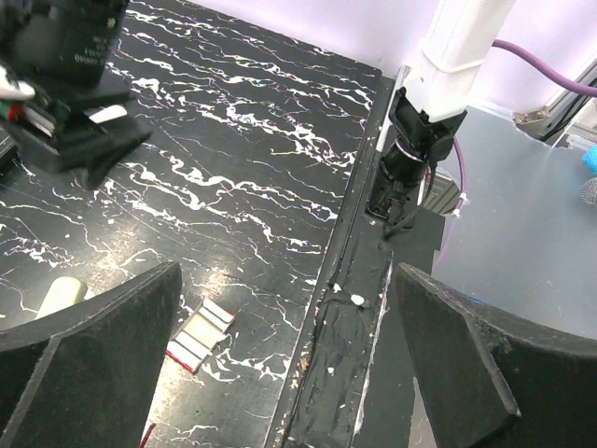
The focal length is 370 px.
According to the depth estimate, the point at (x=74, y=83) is 210 millimeters from the camera.
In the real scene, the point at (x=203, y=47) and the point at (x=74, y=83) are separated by 503 millimeters, point to point.
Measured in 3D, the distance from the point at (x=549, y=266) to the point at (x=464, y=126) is 286 millimeters.
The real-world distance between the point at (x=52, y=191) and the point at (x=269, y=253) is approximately 277 millimeters.
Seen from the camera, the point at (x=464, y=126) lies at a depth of 665 millimeters.
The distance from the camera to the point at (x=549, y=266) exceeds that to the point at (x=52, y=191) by 80 millimeters.
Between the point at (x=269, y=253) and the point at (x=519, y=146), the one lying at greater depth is the point at (x=519, y=146).
